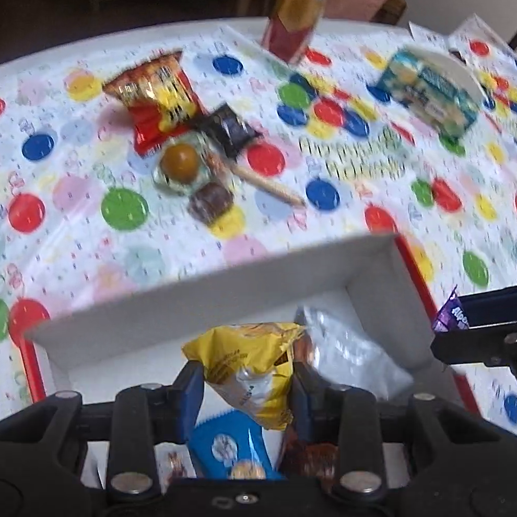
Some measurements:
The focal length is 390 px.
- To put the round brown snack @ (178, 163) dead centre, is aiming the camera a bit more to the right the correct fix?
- no
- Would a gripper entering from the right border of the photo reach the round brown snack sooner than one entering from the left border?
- no
